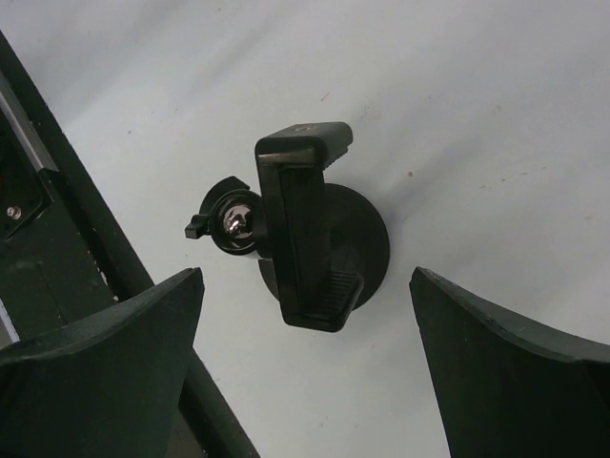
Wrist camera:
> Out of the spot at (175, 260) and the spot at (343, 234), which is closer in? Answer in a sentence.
The spot at (343, 234) is closest.
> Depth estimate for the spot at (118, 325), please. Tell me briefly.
Estimated at 8.8 cm.
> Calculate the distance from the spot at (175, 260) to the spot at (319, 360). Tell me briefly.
Just about 16.4 cm.
